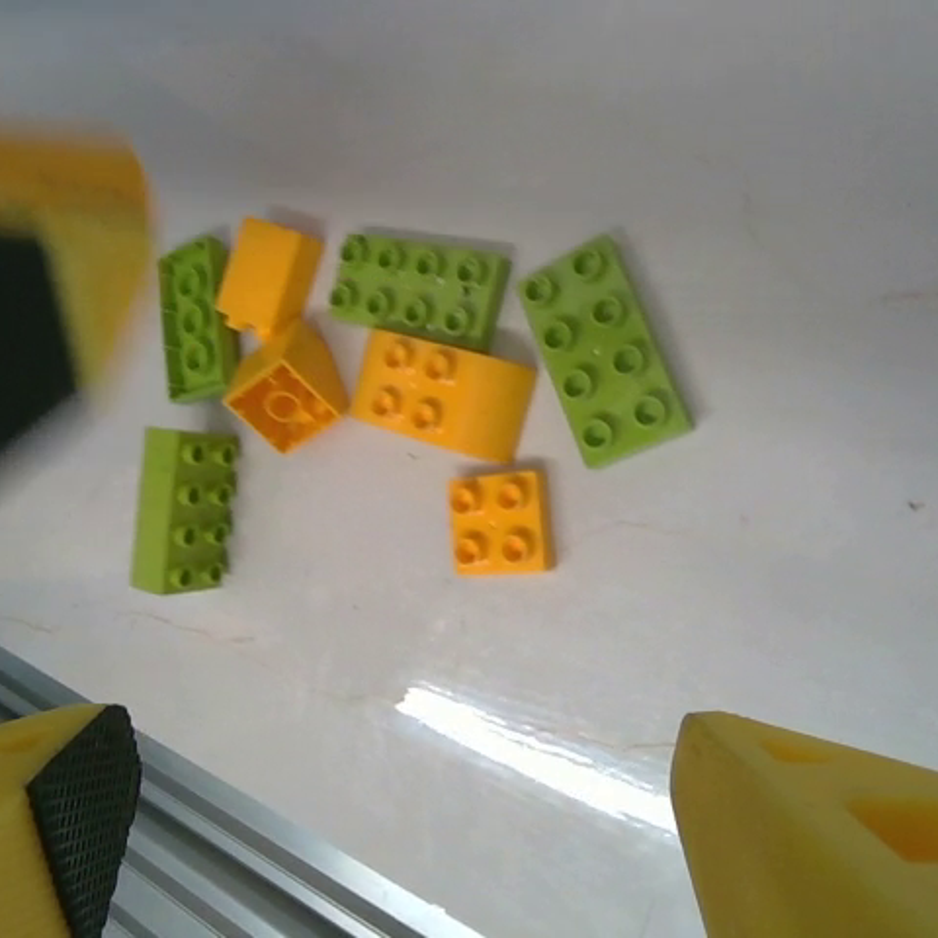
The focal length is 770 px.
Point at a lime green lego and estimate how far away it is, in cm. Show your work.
Pixel: (622, 405)
Edges: (560, 260), (640, 447)
Apparent size = √((640 - 560)² + (447 - 260)²) = 203 px
True size ≈ 6.2 cm
Distance = focal length × true size / apparent size = 770 × 6.2 / 203 = 23.5 cm
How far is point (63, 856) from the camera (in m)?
0.076
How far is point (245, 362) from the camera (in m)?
0.289
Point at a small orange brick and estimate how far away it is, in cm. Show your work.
Pixel: (501, 518)
Edges: (497, 473), (505, 572)
Apparent size = √((505 - 497)² + (572 - 473)²) = 99 px
True size ≈ 3.1 cm
Distance = focal length × true size / apparent size = 770 × 3.1 / 99 = 24.1 cm
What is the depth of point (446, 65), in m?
0.266
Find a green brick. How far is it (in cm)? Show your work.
Pixel: (430, 292)
Edges: (408, 333), (428, 244)
Apparent size = √((428 - 408)² + (333 - 244)²) = 91 px
True size ≈ 3.0 cm
Distance = focal length × true size / apparent size = 770 × 3.0 / 91 = 25.4 cm
